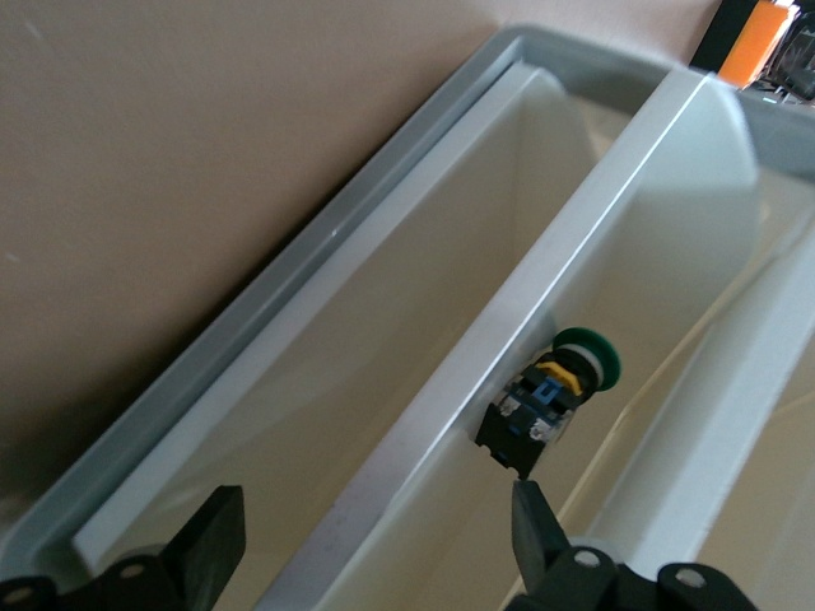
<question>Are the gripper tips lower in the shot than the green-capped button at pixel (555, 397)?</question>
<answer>yes</answer>
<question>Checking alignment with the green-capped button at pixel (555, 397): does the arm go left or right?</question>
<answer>right</answer>
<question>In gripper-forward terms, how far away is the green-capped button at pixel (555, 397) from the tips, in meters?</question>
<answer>0.040 m</answer>
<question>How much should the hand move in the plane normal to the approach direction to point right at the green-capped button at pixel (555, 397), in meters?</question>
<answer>right 0.069 m, up 0.023 m</answer>
